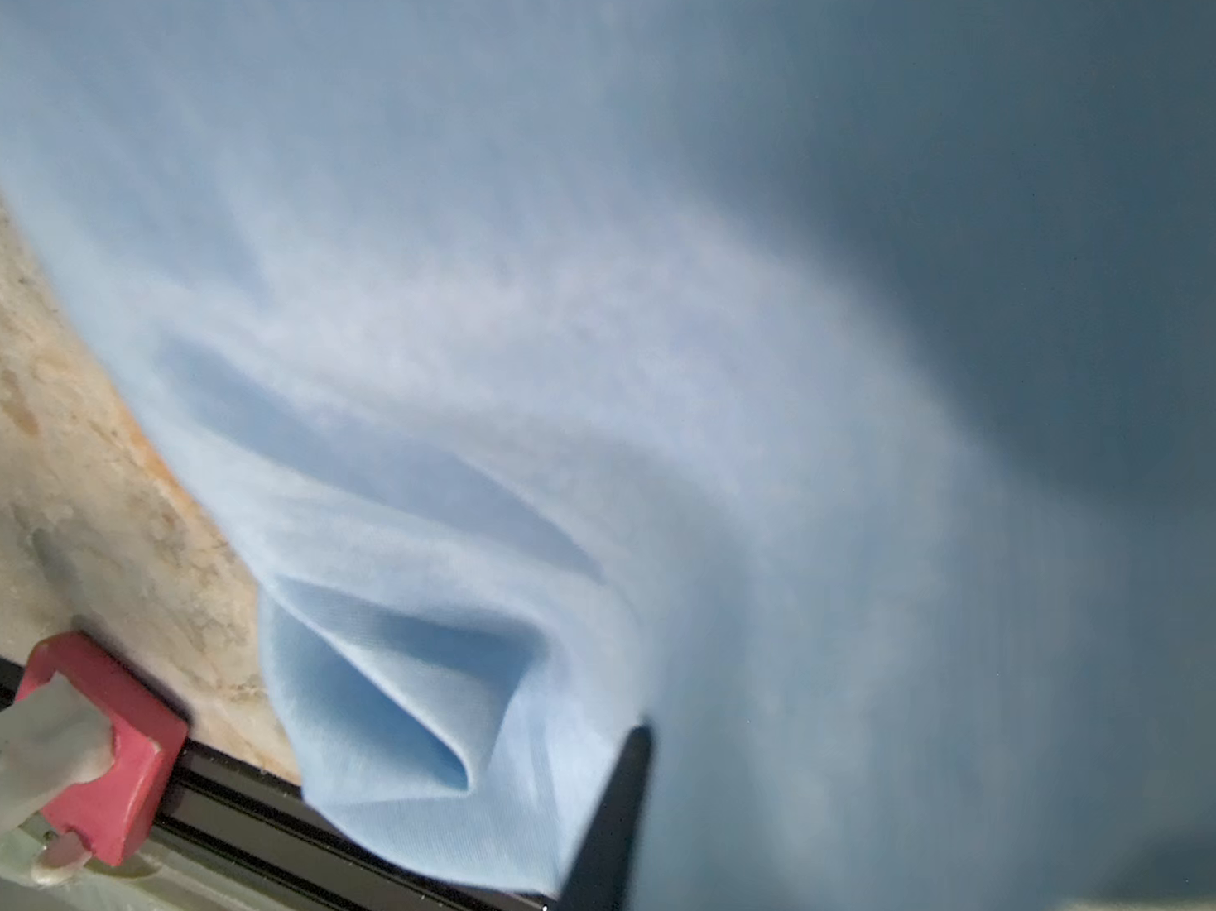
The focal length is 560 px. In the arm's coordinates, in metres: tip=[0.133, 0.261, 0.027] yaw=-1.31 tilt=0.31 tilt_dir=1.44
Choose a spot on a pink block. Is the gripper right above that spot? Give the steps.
Pink block: pixel (120, 749)
Where the gripper would land: (707, 669)
Gap right in the image ≈ -0.175 m
Gap up in the image ≈ -0.057 m
Image right, in the arm's axes = (cos(yaw), sin(yaw)) = (cos(-1.31), sin(-1.31)) = (0.258, -0.966)
Image up, in the arm's axes = (-sin(yaw), cos(yaw)) = (0.966, 0.258)
Move = gap right × image right + gap up × image up = -0.175 × (0.258, -0.966) + (-0.057) × (0.966, 0.258) = (-0.100, 0.154) m
Goal = tip + move = (0.133, 0.261) + (-0.100, 0.154) = (0.033, 0.415) m
Length of the move = √((-0.100)² + 0.154²) = 0.184 m
Lined up (within 0.02 m)? 0.184 ≥ 0.02, so no
